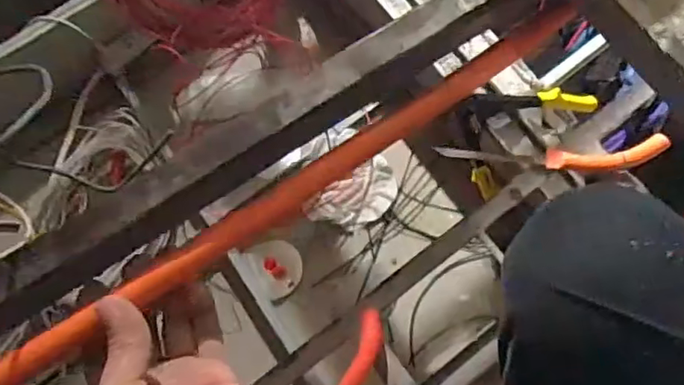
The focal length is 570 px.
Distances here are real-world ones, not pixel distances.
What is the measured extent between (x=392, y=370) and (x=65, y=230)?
1.844 feet

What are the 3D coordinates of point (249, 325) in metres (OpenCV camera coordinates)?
(-0.152, 0.220, 0.999)

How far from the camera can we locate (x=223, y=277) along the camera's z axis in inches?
38.53

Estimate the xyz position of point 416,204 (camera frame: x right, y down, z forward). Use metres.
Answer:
(0.132, 0.019, 1.004)

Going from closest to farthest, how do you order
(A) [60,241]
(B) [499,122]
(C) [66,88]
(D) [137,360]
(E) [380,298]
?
(D) [137,360] → (E) [380,298] → (B) [499,122] → (A) [60,241] → (C) [66,88]

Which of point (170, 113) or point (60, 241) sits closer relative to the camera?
point (60, 241)

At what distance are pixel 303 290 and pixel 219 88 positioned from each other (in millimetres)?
417

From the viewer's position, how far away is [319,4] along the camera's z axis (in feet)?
3.667

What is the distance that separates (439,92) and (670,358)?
8.89 inches

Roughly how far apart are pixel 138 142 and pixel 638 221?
3.008ft

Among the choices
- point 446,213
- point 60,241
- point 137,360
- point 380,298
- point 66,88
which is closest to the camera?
point 137,360

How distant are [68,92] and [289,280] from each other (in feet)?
1.808

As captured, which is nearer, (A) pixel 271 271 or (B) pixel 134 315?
(B) pixel 134 315

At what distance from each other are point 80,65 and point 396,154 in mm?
633

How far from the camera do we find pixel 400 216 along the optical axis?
39.44 inches

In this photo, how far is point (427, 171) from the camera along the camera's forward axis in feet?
3.310

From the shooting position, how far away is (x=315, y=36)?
3.718 feet

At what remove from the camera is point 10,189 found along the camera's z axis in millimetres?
873

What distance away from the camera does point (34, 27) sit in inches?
38.81

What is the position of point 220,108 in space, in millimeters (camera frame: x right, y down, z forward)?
(-229, -162, 1109)

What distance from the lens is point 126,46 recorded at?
102.7 centimetres

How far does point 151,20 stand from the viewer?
102.3 centimetres

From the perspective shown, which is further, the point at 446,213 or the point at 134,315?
the point at 446,213
